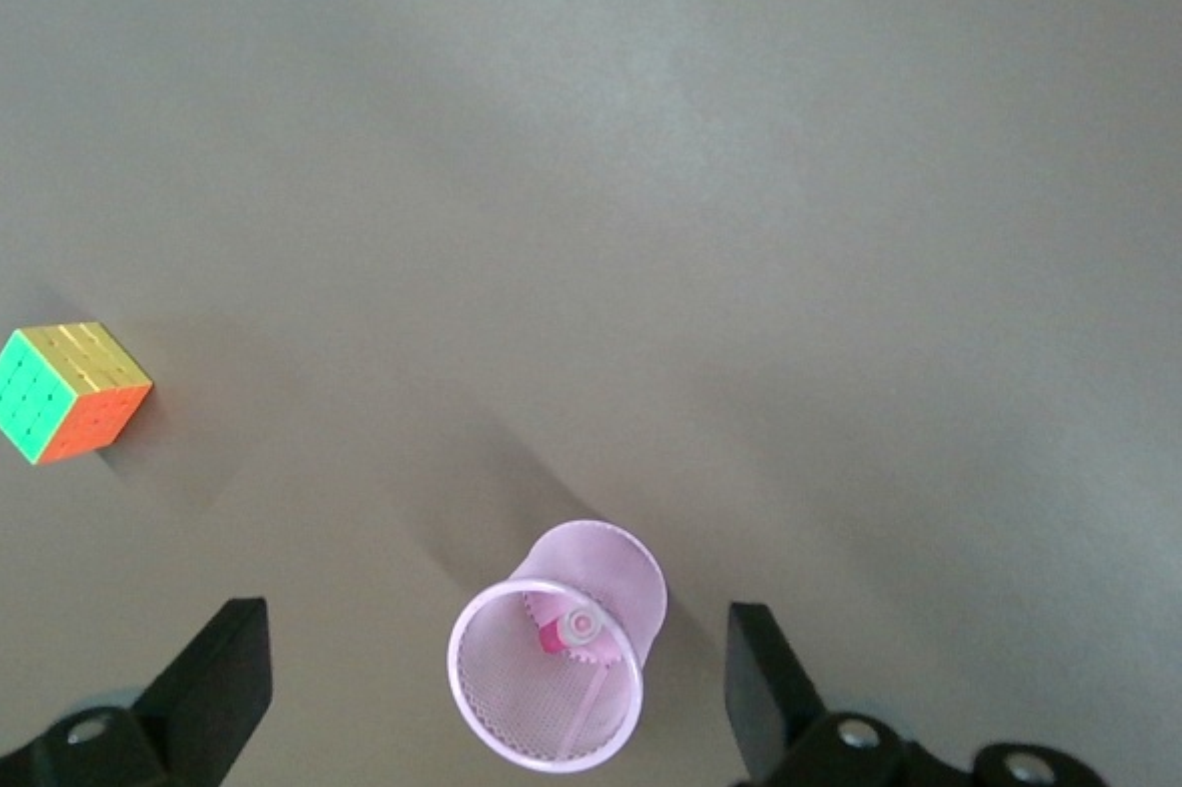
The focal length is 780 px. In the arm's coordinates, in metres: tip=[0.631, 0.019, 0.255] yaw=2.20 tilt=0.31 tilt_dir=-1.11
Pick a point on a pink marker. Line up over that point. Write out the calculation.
Pink marker: pixel (575, 625)
Going straight down, the gripper lands at: (675, 453)
Error right in the image: about -0.055 m
Error up in the image: about -0.098 m
Image right, in the arm's axes = (cos(yaw), sin(yaw)) = (cos(2.20), sin(2.20)) = (-0.589, 0.808)
Image up, in the arm's axes = (-sin(yaw), cos(yaw)) = (-0.808, -0.589)
Move = error right * image right + error up * image up = -0.055 * (-0.589, 0.808) + (-0.098) * (-0.808, -0.589) = (0.112, 0.013) m
New position = tip + move = (0.631, 0.019) + (0.112, 0.013) = (0.743, 0.032) m
Length of the move = sqrt(0.112^2 + 0.013^2) = 0.113 m
Lined up before the move (within 0.02 m)? 0.113 >= 0.02, so no
